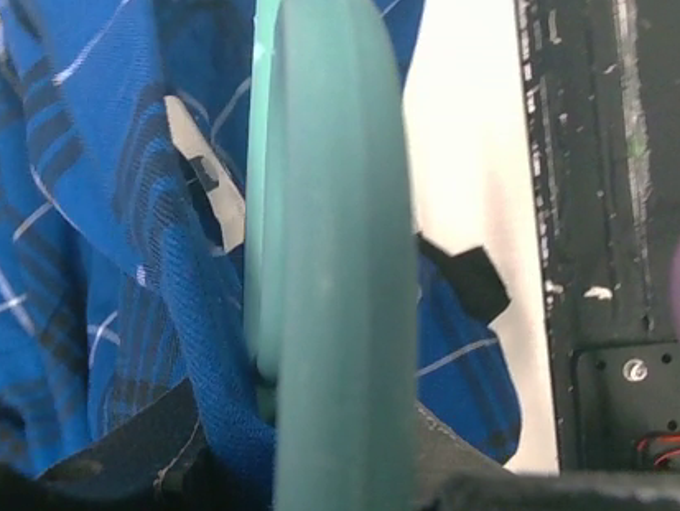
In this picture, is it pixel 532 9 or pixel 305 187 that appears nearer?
pixel 305 187

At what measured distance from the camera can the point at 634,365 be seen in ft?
1.264

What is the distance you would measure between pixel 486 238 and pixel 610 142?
9.5 cm

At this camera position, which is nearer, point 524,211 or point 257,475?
point 257,475

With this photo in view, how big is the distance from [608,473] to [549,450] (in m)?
0.389

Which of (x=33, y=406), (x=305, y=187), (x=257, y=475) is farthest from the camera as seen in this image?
(x=33, y=406)

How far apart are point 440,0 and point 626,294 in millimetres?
210

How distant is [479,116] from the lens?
1.263ft

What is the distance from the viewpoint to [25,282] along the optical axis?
312 mm

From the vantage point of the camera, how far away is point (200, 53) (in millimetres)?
313

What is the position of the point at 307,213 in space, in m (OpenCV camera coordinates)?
(-0.002, -0.003, 0.048)

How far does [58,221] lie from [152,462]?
0.899 ft

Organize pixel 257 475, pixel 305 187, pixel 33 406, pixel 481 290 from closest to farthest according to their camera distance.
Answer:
pixel 305 187 → pixel 257 475 → pixel 33 406 → pixel 481 290

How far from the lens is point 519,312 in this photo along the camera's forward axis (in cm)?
38.8

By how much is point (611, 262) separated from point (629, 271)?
0.012 metres

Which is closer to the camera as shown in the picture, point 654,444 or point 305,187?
point 305,187

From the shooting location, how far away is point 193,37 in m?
0.315

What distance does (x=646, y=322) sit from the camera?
1.274 feet

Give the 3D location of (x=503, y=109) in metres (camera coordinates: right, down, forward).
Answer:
(0.098, -0.088, 0.386)

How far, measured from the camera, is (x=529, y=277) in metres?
0.388

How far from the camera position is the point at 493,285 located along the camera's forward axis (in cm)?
37.4

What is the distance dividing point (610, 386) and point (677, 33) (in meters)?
0.218

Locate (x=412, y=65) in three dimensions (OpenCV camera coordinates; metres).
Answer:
(0.043, -0.114, 0.382)
